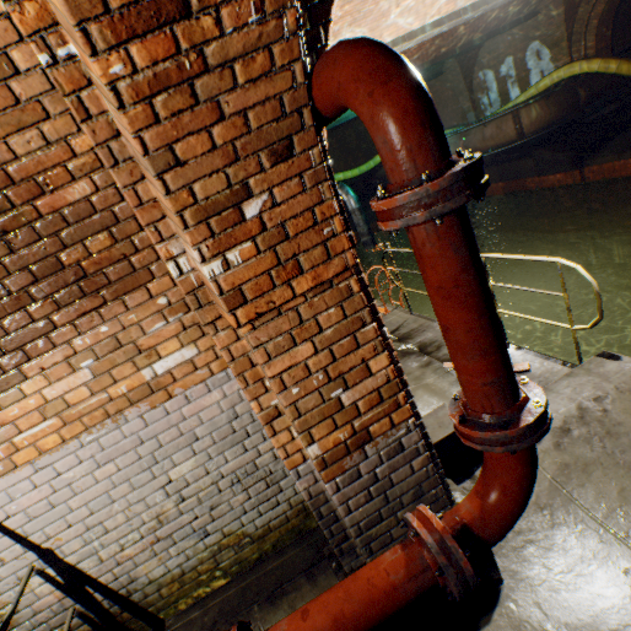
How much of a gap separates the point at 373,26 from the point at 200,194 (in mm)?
6802

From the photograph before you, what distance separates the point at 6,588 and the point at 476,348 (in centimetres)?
332

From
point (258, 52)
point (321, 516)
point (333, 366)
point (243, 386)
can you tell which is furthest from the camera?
point (321, 516)

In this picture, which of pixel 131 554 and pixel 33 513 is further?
pixel 131 554

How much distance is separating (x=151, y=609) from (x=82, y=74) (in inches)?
135

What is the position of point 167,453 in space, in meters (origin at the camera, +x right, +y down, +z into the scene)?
(-1.03, 0.96, 2.62)

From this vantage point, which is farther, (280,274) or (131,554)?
(131,554)

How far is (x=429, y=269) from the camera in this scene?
1.49m

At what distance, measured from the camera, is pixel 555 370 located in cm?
448

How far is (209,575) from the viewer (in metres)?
2.91

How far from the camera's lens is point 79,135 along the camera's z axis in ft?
6.06

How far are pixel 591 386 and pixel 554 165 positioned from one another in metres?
13.8

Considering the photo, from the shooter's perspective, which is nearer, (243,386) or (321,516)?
(243,386)

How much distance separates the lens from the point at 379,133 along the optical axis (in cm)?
135

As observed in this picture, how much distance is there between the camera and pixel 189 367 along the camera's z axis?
2.55 metres

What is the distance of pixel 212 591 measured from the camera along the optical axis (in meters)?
2.94

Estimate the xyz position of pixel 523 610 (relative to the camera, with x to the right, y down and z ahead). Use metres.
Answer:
(1.35, 1.93, 2.58)

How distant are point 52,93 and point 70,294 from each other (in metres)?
1.00

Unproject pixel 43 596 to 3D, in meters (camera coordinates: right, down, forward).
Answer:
(-1.89, 1.95, 2.53)

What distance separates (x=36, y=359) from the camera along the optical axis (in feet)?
7.22

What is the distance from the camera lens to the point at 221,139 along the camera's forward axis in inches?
60.3

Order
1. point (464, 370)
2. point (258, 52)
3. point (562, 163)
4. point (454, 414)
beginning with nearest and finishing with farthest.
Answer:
point (258, 52) < point (464, 370) < point (454, 414) < point (562, 163)

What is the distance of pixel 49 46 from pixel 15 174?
0.77m
